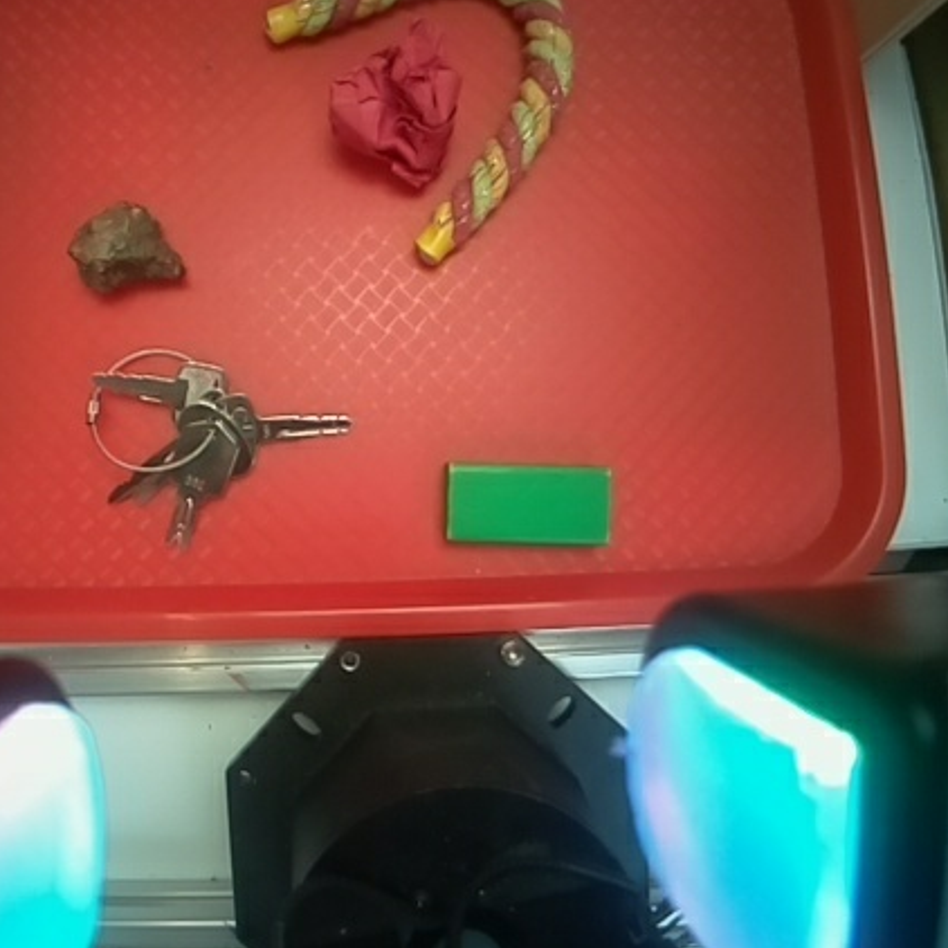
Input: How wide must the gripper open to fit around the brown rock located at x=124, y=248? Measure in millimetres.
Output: 35 millimetres
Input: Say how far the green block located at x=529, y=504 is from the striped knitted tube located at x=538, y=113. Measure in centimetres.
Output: About 15.0 centimetres.
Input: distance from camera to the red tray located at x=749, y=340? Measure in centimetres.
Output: Close to 29.0 centimetres.
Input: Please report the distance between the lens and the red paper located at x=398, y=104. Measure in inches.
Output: It's 10.4 inches away.
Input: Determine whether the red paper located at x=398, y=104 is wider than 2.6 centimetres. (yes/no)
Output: yes
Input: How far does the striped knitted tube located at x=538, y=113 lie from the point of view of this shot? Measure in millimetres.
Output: Maybe 282 millimetres.
